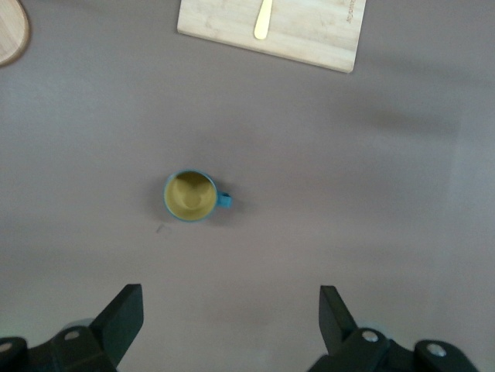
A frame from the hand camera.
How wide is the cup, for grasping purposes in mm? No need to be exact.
Around 94 mm.
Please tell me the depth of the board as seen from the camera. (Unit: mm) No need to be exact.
Around 548 mm.
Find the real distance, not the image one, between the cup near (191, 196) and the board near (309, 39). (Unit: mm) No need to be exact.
Around 360 mm.
